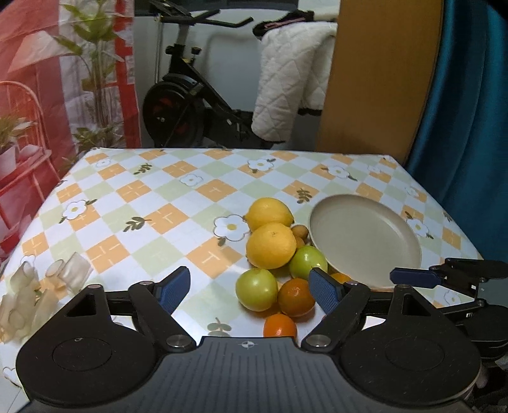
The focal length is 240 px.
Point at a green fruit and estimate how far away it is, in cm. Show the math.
Location: (307, 257)
Opposite edges: (289, 269), (324, 255)
Apparent span = √((324 - 289)² + (269 - 255)²) = 38 px
Actual span ≈ 4.5 cm
Distance from the camera = focal length × actual span / apparent span = 240 × 4.5 / 38 = 28.4 cm
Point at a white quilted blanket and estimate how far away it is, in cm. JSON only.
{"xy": [297, 53], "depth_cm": 67.7}
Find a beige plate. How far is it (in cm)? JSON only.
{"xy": [364, 240], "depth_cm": 34.6}
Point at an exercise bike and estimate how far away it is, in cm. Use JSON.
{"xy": [184, 111], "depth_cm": 116.2}
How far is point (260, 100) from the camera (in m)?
0.843
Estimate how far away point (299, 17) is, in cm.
70.3
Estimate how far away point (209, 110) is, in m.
1.206
